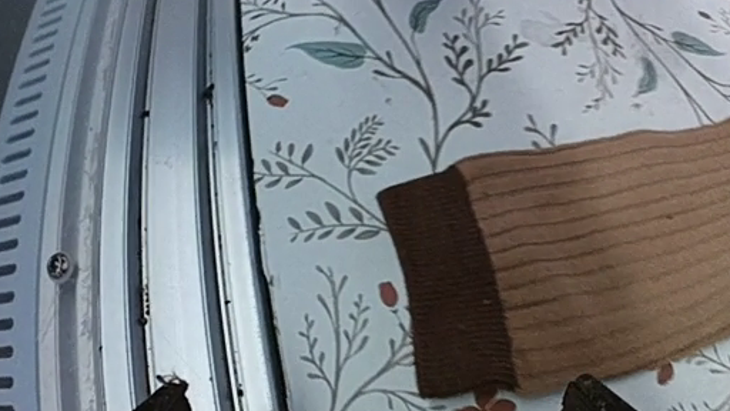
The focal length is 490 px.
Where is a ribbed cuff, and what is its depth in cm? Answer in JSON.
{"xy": [462, 348], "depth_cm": 13.1}
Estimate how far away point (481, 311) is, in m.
0.137
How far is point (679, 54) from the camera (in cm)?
19.6
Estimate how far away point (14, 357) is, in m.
0.135
